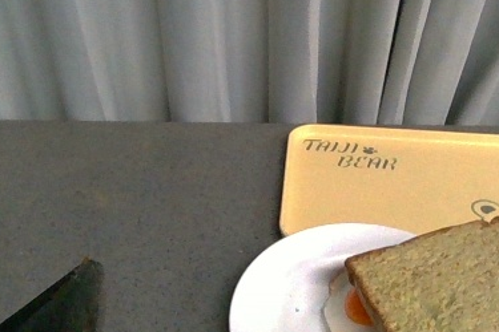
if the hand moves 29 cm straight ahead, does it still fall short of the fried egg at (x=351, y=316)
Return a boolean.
false

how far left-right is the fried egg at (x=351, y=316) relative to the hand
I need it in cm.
right: 5.2

